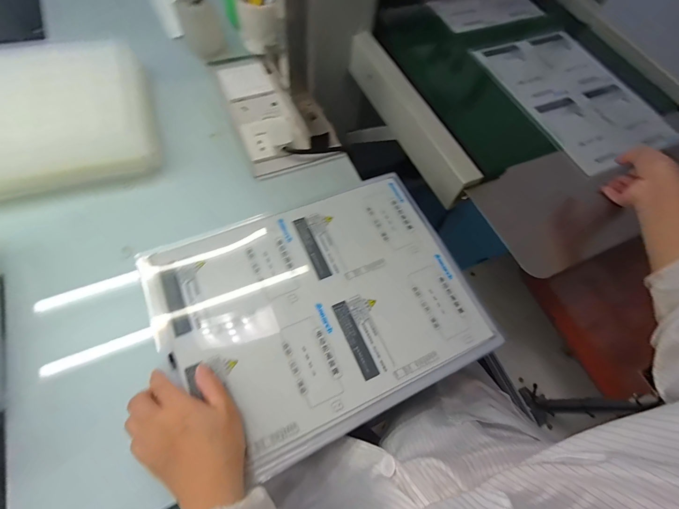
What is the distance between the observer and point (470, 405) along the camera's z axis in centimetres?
43.3

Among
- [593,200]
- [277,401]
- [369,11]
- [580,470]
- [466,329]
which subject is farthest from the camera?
[369,11]

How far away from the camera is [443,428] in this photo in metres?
0.367

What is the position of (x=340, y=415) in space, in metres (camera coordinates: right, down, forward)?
(0.001, 0.178, 0.352)

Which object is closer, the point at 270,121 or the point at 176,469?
the point at 176,469

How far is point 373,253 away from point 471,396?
9.86 inches

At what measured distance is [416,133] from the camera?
1.879 ft

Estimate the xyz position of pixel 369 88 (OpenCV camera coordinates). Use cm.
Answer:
(6.4, -35.4, 68.0)

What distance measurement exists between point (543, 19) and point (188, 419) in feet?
3.583

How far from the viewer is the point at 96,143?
1.443ft

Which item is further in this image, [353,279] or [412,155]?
[412,155]

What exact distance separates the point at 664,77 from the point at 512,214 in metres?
0.494

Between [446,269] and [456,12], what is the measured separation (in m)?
0.691

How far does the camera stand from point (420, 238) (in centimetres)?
45.7

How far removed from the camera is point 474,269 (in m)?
0.803

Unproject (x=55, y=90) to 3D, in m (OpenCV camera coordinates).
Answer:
(-0.462, -0.266, 0.519)

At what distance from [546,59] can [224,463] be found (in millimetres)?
957

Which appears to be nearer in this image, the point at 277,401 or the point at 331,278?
the point at 277,401

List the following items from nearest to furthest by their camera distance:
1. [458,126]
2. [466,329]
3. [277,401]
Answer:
1. [277,401]
2. [466,329]
3. [458,126]

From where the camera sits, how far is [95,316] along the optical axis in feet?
1.776

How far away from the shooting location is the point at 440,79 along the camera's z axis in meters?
1.228

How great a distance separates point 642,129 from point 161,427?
3.239 ft

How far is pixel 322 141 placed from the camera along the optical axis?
0.553 metres
